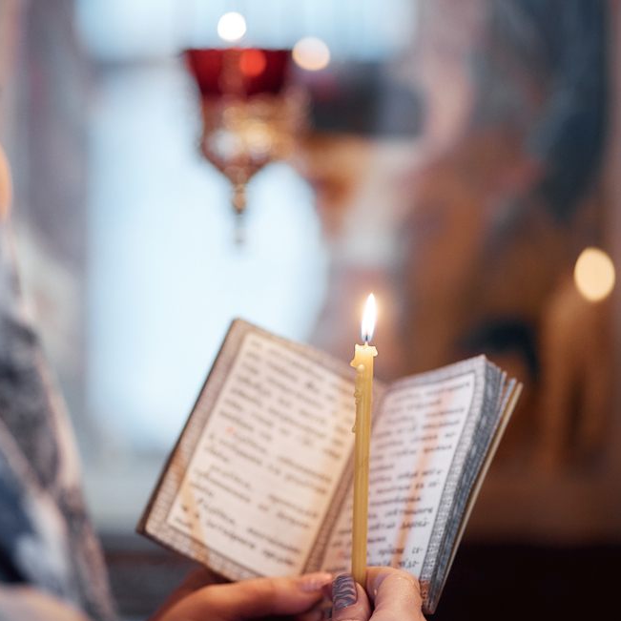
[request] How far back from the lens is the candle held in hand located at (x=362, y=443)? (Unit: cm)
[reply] Roughly 26.9 cm.
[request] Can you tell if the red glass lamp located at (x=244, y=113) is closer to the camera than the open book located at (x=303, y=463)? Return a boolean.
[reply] False
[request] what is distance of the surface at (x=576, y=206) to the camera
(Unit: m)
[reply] 0.732 m or so.
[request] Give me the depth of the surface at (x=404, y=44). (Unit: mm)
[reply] Its depth is about 730 mm.
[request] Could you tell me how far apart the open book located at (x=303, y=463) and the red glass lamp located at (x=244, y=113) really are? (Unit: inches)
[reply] Somewhere around 16.7 in.
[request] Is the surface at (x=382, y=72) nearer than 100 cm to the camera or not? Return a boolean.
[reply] True
